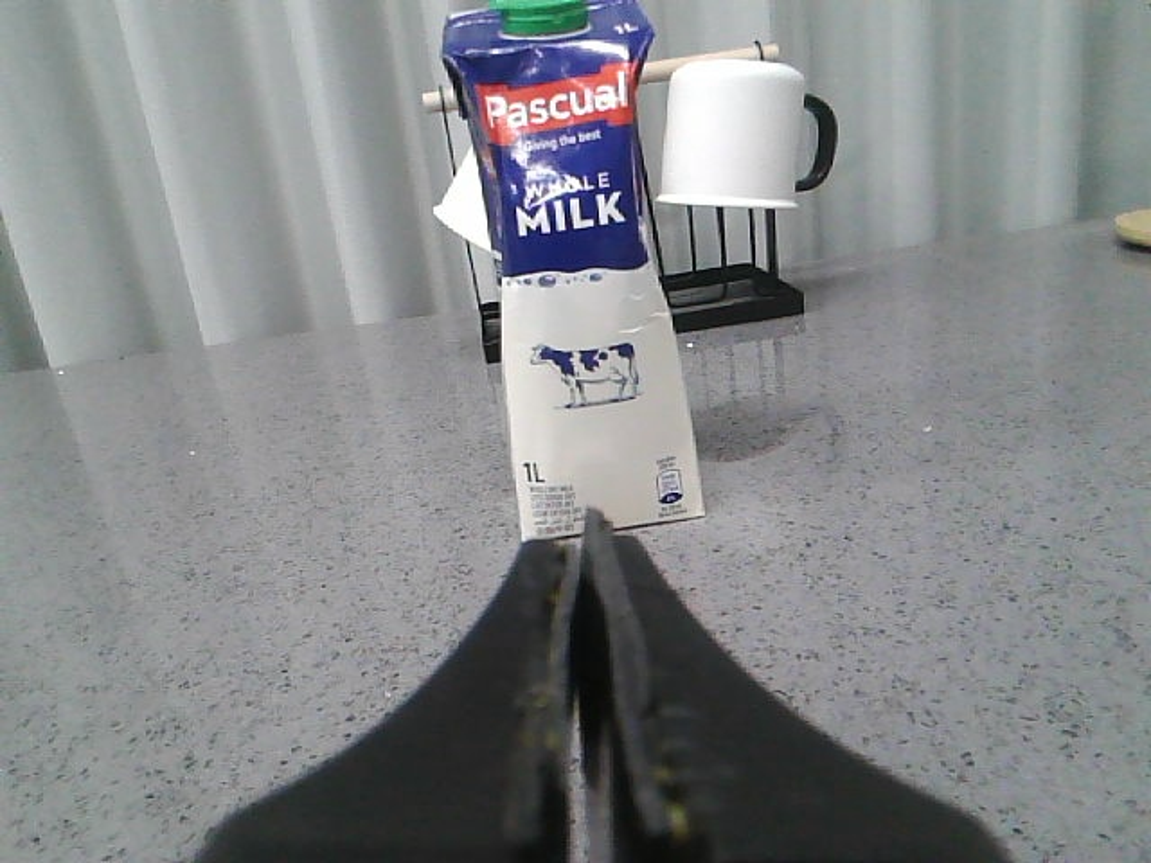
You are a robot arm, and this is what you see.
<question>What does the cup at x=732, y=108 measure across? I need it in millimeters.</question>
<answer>roughly 85 mm</answer>
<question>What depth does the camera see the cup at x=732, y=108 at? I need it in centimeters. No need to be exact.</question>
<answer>roughly 54 cm</answer>
